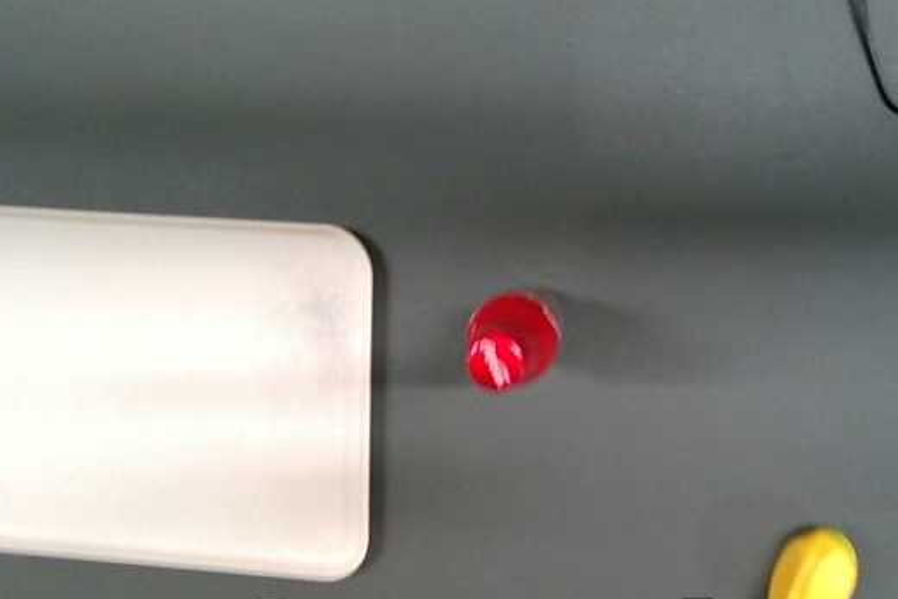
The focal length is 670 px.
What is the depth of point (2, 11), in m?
0.453
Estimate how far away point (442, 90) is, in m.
0.446
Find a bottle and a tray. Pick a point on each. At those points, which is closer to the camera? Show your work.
Bottle: pixel (513, 340), depth ≈ 29.9 cm
Tray: pixel (149, 384), depth ≈ 49.4 cm
Depths: 29.9 < 49.4
Closer to the camera: bottle
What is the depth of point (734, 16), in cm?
42.8
